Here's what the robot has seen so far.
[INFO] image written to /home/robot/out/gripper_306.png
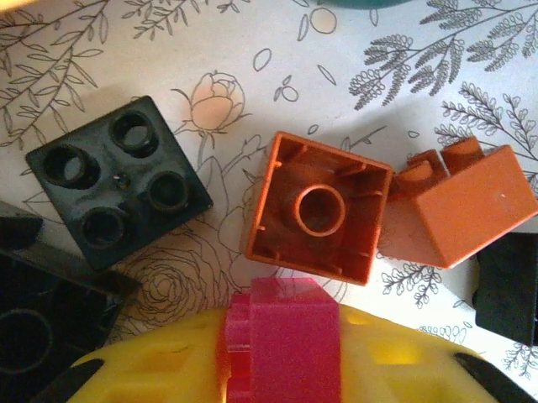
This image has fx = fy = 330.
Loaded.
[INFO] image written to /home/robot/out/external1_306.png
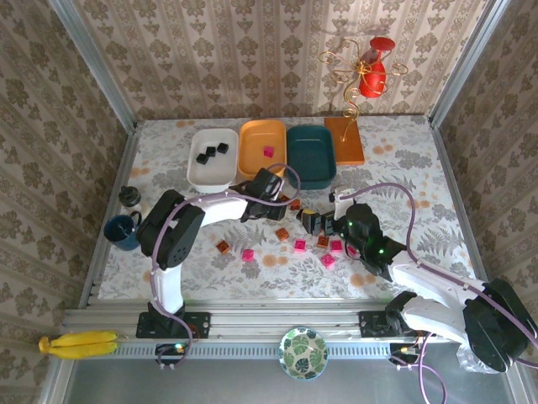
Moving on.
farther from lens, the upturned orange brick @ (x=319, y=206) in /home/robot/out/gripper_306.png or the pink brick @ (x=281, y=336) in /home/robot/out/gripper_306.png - The upturned orange brick
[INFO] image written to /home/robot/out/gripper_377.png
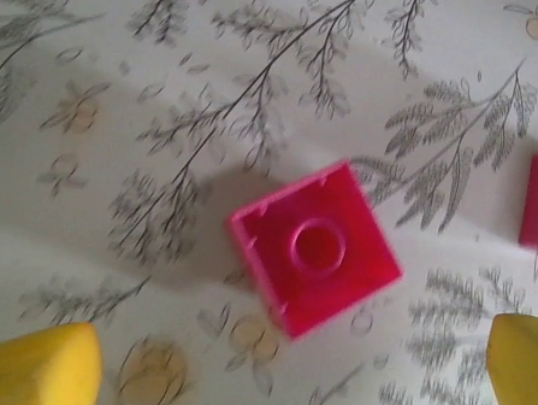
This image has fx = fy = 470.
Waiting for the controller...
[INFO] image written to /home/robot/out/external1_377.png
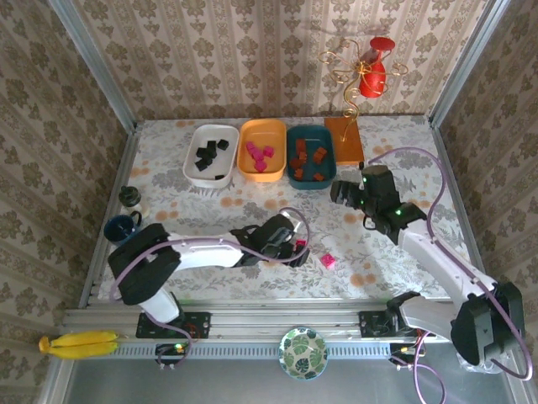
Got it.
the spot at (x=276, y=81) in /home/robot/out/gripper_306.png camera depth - 10.4 centimeters
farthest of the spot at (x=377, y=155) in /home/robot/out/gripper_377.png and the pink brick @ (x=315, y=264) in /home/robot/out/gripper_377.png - The spot at (x=377, y=155) in /home/robot/out/gripper_377.png
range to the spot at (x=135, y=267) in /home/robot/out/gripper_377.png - 12.3 centimeters
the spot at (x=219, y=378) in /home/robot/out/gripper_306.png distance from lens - 7.4 centimeters
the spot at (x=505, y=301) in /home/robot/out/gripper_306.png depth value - 9.8 centimeters
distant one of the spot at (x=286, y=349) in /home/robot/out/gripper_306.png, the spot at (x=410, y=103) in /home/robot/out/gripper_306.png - The spot at (x=410, y=103) in /home/robot/out/gripper_306.png
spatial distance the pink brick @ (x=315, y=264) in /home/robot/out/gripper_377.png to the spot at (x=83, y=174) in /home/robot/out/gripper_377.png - 6.4 centimeters
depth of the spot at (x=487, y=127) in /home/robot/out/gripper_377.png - 14.7 centimeters
